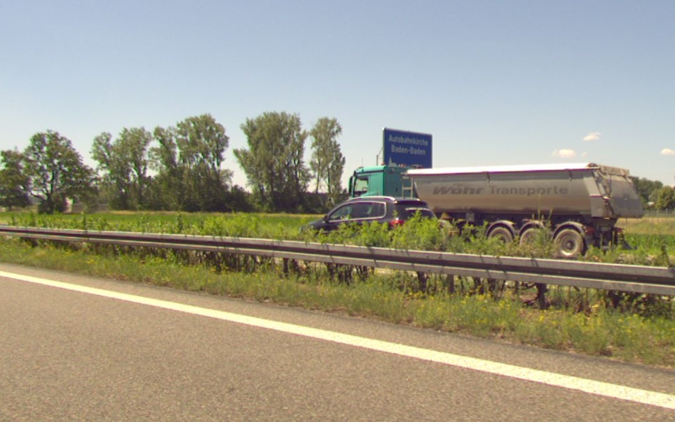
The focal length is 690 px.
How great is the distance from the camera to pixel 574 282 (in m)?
8.02

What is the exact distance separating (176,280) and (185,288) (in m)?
1.17

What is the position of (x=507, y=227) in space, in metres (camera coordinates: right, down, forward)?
(3.56, 0.34, 14.13)

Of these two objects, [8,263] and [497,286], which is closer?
[497,286]

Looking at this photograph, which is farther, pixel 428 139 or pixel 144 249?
pixel 428 139

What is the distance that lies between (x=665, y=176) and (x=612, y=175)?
1.51 meters

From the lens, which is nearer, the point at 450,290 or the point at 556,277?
the point at 556,277

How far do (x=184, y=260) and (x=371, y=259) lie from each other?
5955 mm

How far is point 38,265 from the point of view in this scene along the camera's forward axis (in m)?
17.1

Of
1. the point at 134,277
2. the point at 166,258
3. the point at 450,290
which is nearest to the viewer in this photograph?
the point at 450,290

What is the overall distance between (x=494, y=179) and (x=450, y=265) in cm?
1412

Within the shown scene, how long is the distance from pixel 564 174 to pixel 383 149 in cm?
1781

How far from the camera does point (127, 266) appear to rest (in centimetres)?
1518

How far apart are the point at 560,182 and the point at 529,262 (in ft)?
45.0

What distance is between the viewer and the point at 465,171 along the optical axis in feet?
78.9

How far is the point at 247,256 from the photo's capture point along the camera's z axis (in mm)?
13261

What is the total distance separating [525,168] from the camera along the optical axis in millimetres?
22091

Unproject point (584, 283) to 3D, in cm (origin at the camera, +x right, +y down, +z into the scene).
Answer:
(293, 84, 790)

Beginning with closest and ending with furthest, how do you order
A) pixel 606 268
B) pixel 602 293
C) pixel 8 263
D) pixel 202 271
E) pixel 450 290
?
pixel 606 268 → pixel 602 293 → pixel 450 290 → pixel 202 271 → pixel 8 263

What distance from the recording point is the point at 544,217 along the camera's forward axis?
29.0ft

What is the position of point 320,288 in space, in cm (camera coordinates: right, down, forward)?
(-24, 121, 1125)

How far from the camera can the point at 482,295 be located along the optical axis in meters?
10.0

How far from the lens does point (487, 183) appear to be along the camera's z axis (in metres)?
23.2
